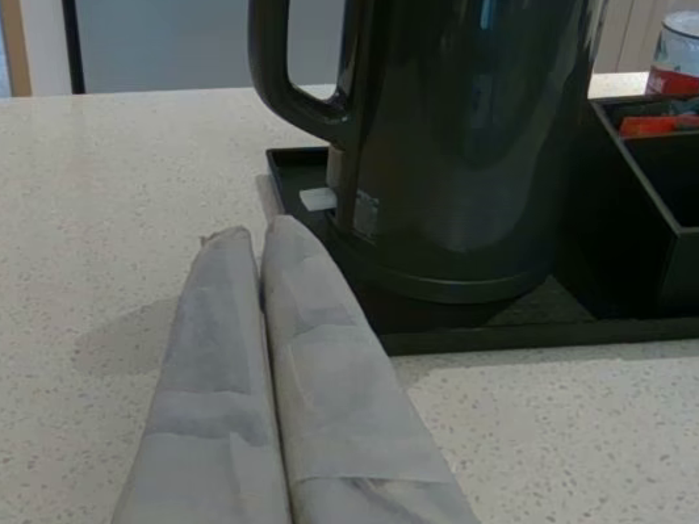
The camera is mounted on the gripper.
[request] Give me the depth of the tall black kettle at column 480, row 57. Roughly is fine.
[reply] 18 in
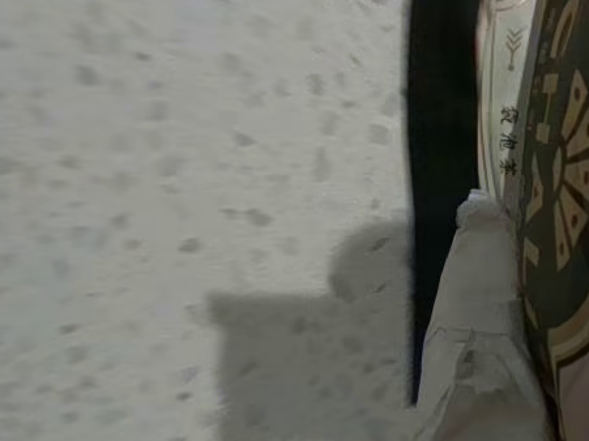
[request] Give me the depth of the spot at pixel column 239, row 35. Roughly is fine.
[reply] 5 in
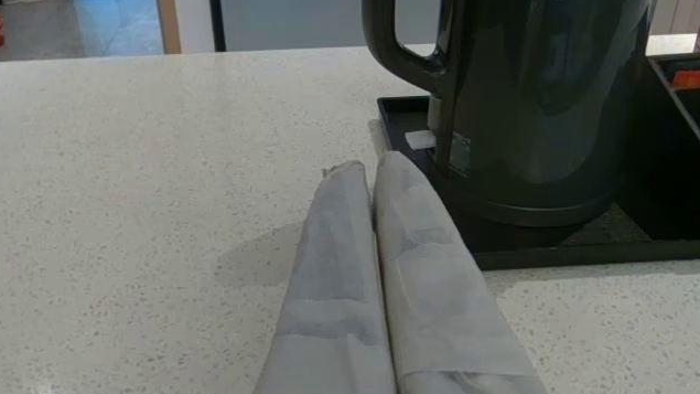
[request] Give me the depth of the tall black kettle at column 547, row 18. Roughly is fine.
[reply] 18 in
